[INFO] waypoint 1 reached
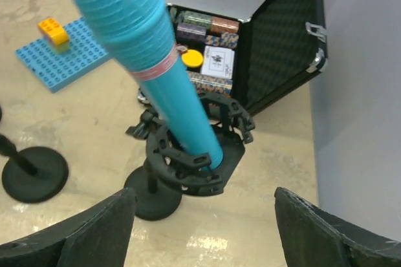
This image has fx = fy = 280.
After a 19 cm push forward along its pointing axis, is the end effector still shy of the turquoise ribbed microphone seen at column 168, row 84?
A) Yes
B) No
B
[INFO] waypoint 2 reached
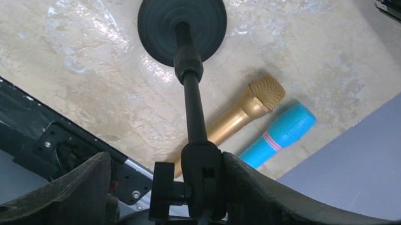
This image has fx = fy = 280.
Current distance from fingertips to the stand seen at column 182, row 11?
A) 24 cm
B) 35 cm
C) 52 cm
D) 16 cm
A
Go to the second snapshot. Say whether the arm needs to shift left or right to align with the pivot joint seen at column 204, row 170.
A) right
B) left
A
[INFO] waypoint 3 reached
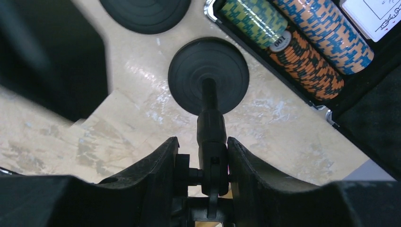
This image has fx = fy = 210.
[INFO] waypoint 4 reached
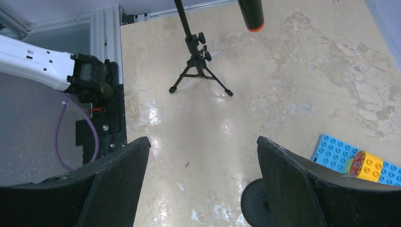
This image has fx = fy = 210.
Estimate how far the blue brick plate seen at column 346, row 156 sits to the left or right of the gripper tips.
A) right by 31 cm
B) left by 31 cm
A
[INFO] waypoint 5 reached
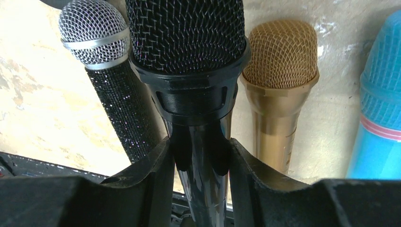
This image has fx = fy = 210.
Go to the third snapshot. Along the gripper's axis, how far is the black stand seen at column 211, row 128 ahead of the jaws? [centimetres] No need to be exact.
2 cm
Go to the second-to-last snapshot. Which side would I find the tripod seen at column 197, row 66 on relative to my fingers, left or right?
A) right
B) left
B
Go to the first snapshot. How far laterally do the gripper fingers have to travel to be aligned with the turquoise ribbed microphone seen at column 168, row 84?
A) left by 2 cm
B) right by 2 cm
A
